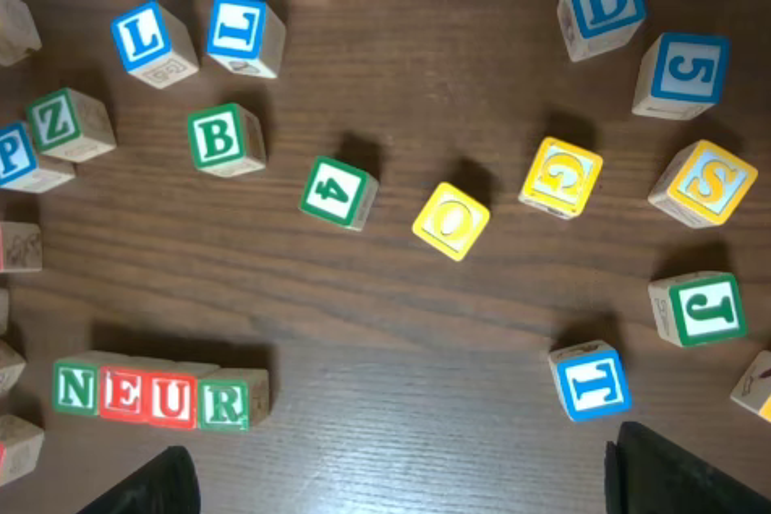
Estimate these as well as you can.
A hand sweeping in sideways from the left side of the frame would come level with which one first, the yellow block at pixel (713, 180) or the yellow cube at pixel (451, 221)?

The yellow cube

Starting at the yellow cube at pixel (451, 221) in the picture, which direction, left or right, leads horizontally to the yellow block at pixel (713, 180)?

Right

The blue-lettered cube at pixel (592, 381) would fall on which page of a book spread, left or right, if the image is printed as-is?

Right

